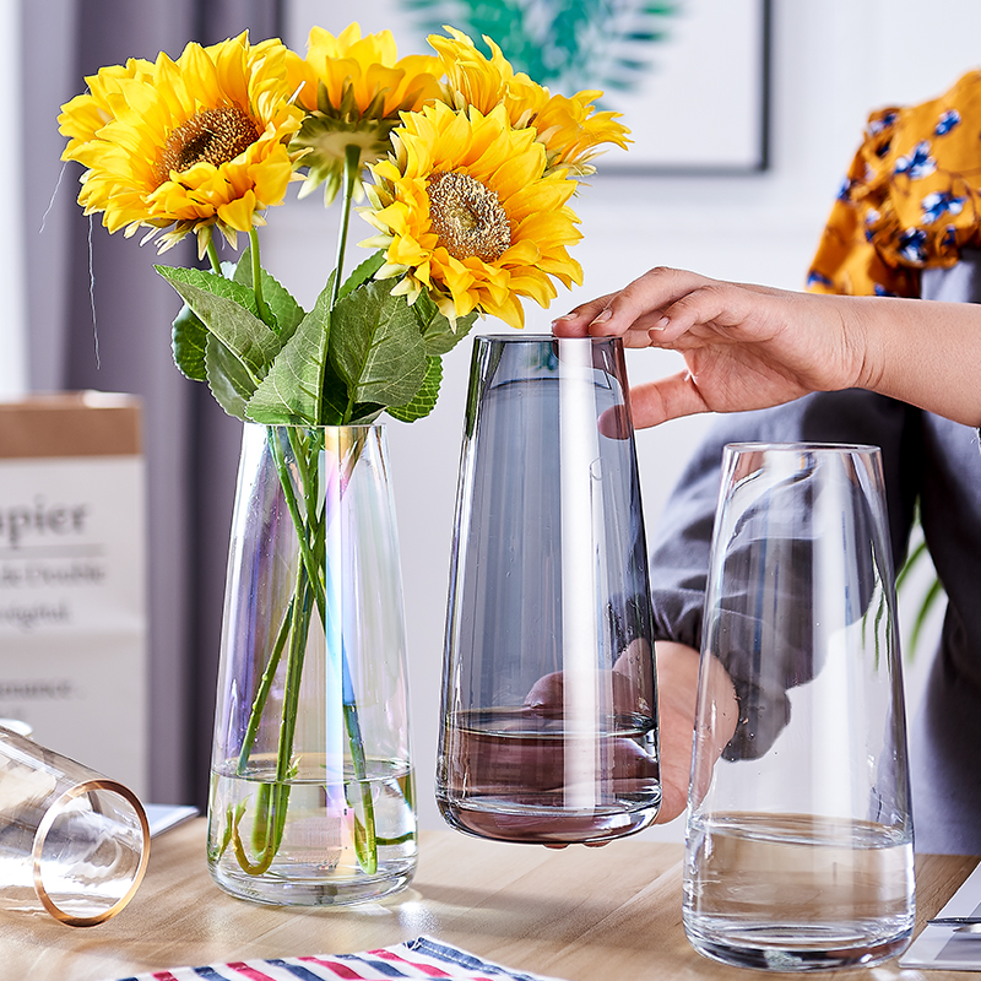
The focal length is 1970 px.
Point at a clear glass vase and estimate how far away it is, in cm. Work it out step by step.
Location: (547, 603)
Edges: (547, 339), (547, 843)
Apparent size = 843 - 339 = 504 px
Physical size: about 23.0 cm
Distance from the camera = focal length * physical size / apparent size = 1970 * 23.0 / 504 = 89.9 cm
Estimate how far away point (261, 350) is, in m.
0.939
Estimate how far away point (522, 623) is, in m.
0.894
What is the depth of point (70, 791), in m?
0.927
